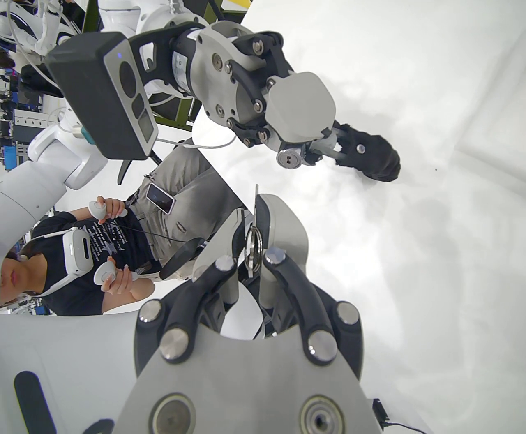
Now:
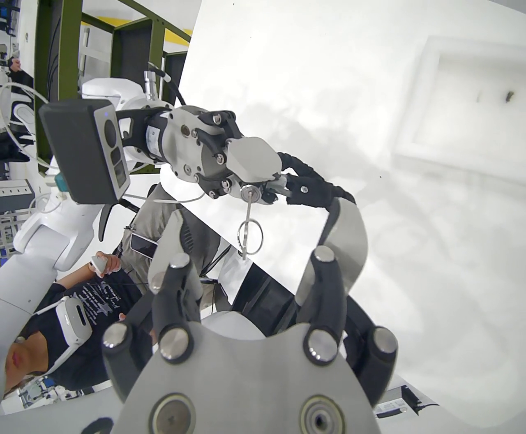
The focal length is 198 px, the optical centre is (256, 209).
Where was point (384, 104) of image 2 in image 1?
[459, 95]
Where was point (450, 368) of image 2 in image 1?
[448, 387]
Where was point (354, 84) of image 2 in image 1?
[430, 66]
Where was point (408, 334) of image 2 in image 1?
[415, 343]
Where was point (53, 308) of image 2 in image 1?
[60, 235]
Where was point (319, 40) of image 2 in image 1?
[402, 12]
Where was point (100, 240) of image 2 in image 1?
[118, 182]
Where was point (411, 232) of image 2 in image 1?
[452, 237]
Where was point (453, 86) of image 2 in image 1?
out of view
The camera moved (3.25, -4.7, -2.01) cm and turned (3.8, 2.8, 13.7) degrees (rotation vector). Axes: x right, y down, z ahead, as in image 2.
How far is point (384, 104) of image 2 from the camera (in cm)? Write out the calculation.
Match in image 1: (459, 95)
Lens distortion: too large to triangulate
Estimated depth ≈ 30.7 cm
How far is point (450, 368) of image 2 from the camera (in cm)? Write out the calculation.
Match in image 1: (448, 387)
Lens distortion: too large to triangulate
Estimated depth ≈ 30.7 cm
